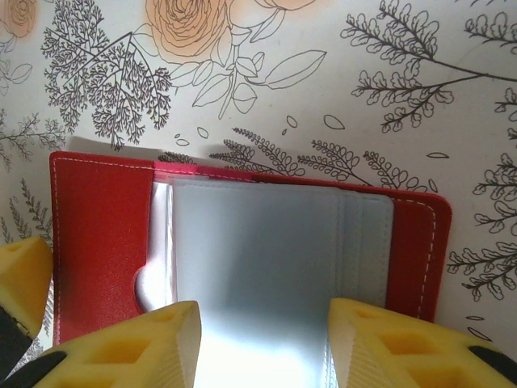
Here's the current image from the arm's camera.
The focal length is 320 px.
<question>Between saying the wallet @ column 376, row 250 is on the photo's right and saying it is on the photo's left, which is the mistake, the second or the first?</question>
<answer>the second</answer>
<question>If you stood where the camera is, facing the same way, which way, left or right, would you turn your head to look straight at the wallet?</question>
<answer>right</answer>
